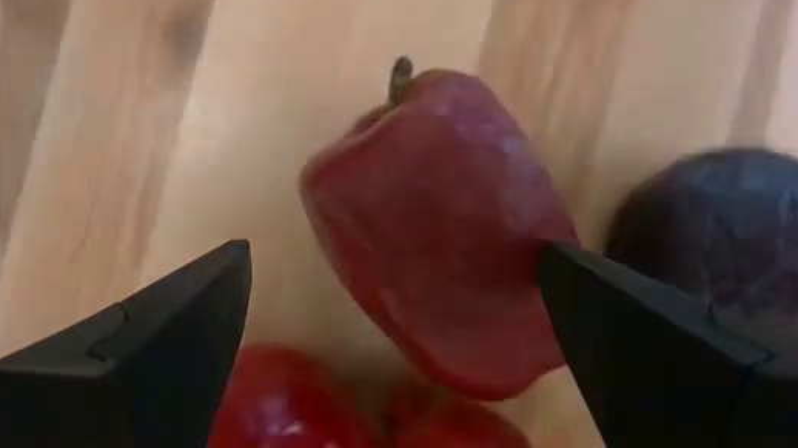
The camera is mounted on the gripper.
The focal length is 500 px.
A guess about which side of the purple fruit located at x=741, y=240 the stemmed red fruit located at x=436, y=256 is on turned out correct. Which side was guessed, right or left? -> left
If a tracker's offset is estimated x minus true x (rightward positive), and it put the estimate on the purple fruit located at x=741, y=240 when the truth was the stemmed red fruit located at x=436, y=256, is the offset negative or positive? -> positive
